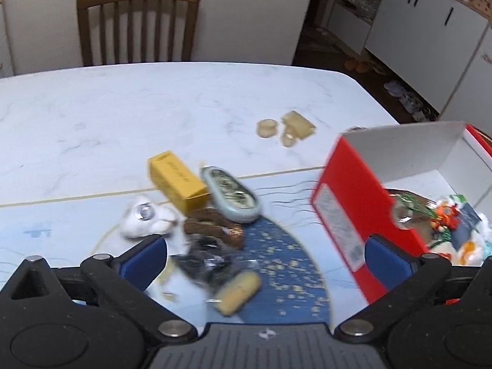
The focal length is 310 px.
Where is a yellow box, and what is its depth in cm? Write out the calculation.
Pixel: (185, 190)
Edges: (164, 194), (189, 169)
Size in the image = sqrt((189 - 164)**2 + (194 - 169)**2) = 35 px
True size ~ 3.9 cm
Depth = focal length * true size / size in the image = 310 * 3.9 / 35 = 34.5 cm
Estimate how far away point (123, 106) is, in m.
0.439
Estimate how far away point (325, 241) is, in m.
0.349
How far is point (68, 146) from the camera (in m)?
0.359
